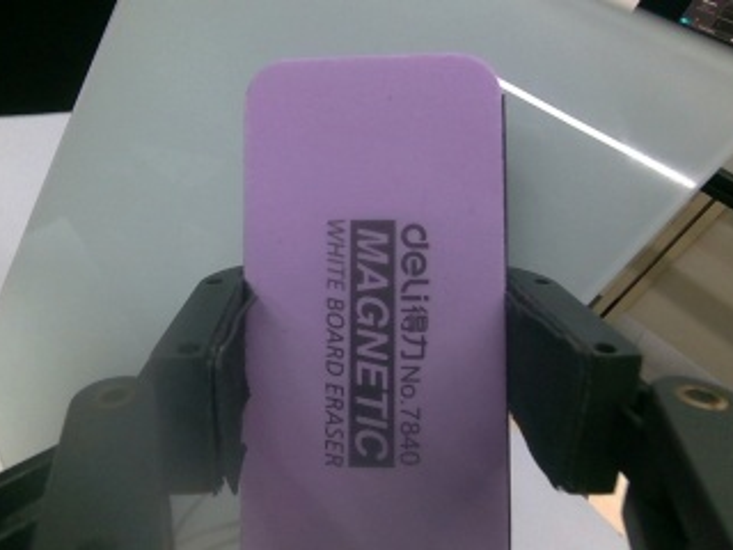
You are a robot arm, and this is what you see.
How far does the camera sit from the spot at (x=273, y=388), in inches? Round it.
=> roughly 3 in
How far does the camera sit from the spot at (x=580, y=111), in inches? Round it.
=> roughly 5 in
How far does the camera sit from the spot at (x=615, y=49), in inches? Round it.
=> roughly 5 in
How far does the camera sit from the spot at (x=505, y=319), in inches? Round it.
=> roughly 3 in
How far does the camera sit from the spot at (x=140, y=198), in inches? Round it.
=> roughly 7 in
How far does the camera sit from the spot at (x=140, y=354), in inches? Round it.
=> roughly 7 in
